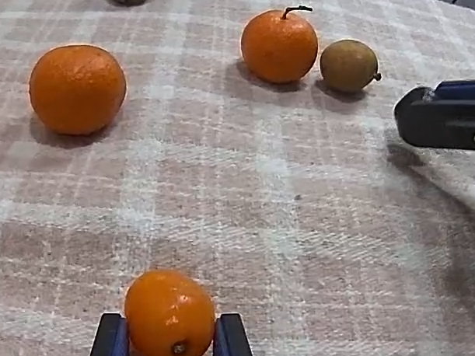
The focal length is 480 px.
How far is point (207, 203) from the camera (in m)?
0.164
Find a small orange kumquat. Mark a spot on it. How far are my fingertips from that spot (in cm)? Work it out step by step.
Where the fingertips would meet: pixel (168, 329), depth ~ 13.1 cm
Small orange kumquat: pixel (169, 317), depth ~ 11.2 cm
Ahead = object depth - fingertip depth = 11.2 - 13.1 = -1.9 cm
Right of the fingertips ~ 0.0 cm
Down from the fingertips ~ -0.8 cm
Straight-line distance = sqrt(ahead**2 + right**2 + down**2) = sqrt((-1.9)**2 + 0.0**2 + (-0.8)**2) = 2.1 cm
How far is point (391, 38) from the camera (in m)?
0.264
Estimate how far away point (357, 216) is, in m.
0.163
